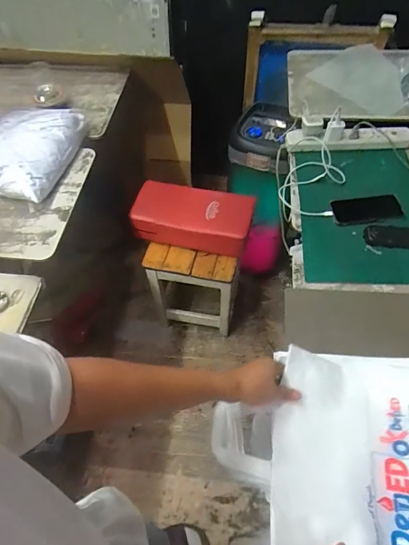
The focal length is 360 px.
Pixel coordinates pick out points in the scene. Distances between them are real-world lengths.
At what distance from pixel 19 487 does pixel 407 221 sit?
906 millimetres

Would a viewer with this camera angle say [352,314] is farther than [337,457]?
Yes

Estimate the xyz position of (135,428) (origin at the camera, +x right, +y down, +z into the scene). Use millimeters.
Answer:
(-263, 594, 1326)

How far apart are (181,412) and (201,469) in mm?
217

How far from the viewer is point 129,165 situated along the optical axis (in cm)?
175.5

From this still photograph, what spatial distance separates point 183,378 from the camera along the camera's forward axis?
468 mm

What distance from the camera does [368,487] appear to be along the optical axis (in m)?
0.520

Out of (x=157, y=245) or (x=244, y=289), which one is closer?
(x=157, y=245)

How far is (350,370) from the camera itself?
624 millimetres

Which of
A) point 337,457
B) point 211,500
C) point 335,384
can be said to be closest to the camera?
point 337,457

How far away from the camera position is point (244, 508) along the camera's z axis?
1180mm

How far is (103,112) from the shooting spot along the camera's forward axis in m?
1.147

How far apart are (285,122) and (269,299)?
776 millimetres

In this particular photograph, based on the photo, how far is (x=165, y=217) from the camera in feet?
3.933

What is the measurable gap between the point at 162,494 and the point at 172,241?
0.886m

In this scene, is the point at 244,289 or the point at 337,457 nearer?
the point at 337,457

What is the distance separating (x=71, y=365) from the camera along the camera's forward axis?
0.396 metres

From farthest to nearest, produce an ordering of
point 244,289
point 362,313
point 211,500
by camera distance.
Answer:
point 244,289 → point 211,500 → point 362,313

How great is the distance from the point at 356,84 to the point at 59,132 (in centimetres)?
102.1

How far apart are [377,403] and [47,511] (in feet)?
1.730

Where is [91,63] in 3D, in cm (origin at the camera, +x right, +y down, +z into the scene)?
(-39.2, -72.0, 128.7)

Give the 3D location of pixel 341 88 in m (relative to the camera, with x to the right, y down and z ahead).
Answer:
(0.483, -0.645, 1.330)

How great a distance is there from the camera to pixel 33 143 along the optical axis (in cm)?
94.8
